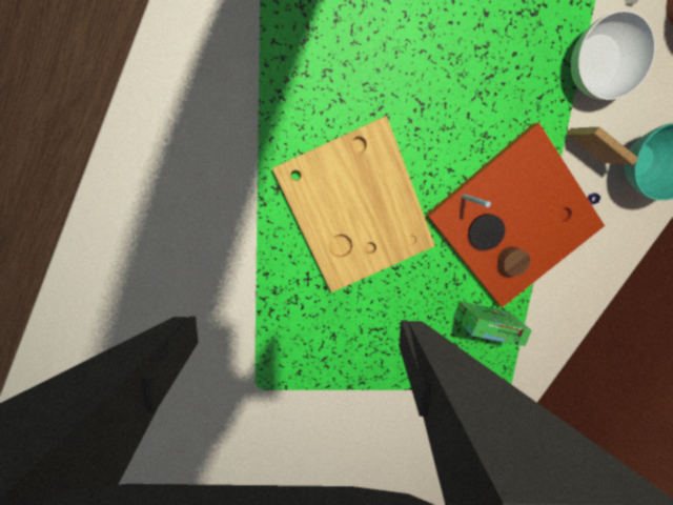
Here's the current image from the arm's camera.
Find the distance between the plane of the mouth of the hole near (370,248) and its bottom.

Approximately 1.1 cm

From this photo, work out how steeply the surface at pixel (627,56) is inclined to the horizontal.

Approximately 46 degrees

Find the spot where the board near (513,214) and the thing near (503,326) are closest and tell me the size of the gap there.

Approximately 0.6 cm

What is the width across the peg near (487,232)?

Approximately 4.4 cm

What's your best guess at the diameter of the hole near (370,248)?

Approximately 1.5 cm

